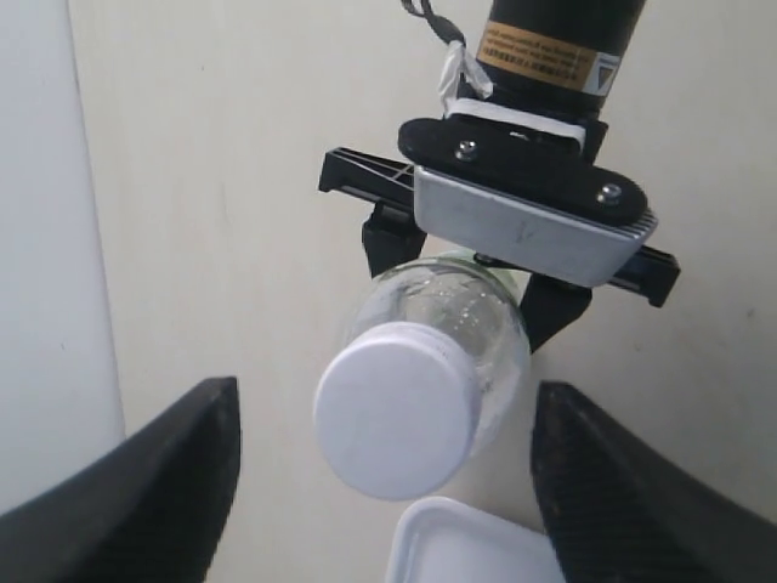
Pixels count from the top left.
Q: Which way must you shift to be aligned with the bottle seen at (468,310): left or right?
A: right
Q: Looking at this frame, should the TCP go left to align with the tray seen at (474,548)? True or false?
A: false
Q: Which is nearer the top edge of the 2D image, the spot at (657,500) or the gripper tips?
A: the gripper tips
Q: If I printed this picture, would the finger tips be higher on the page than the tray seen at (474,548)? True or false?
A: true
